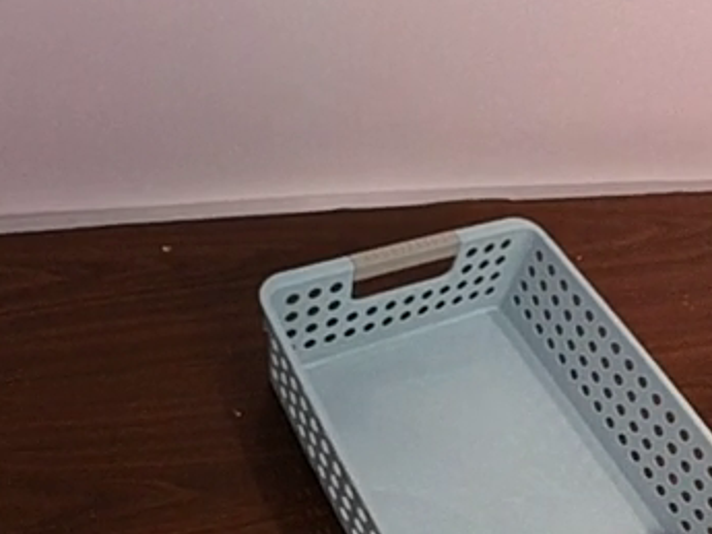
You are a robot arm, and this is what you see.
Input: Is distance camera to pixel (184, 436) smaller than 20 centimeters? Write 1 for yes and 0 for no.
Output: 0
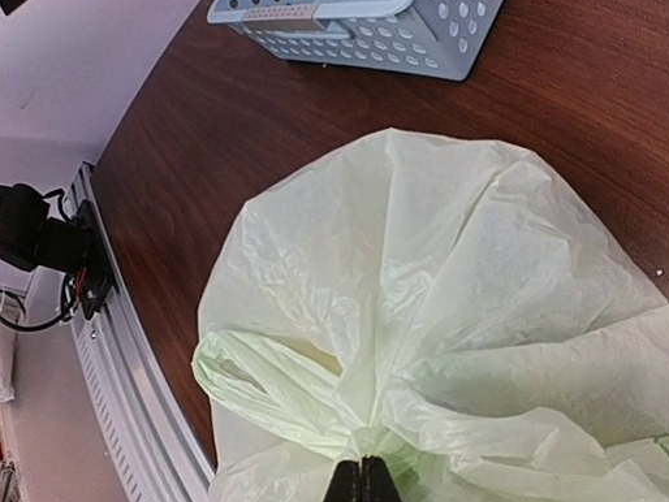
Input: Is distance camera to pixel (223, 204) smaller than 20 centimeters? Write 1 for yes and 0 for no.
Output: 0
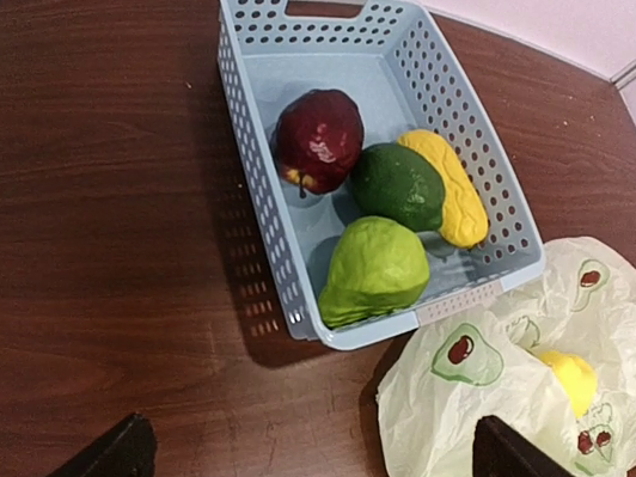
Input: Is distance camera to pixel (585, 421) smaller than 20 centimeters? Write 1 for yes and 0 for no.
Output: 0
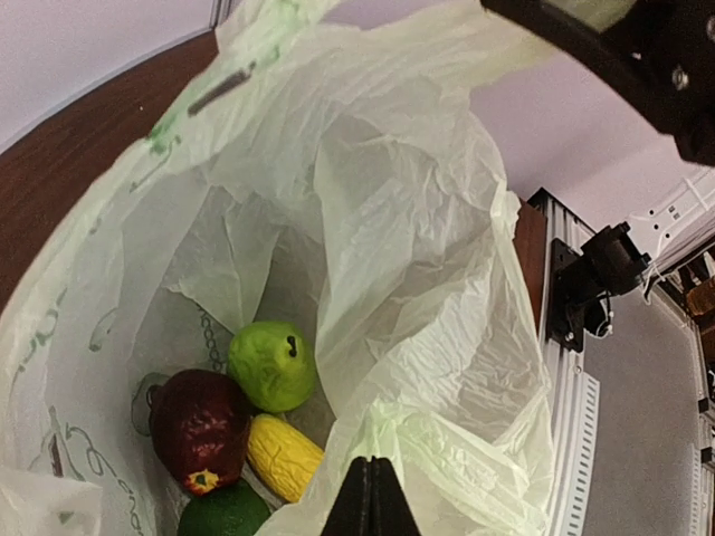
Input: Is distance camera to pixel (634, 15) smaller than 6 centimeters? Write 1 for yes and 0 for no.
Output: 0
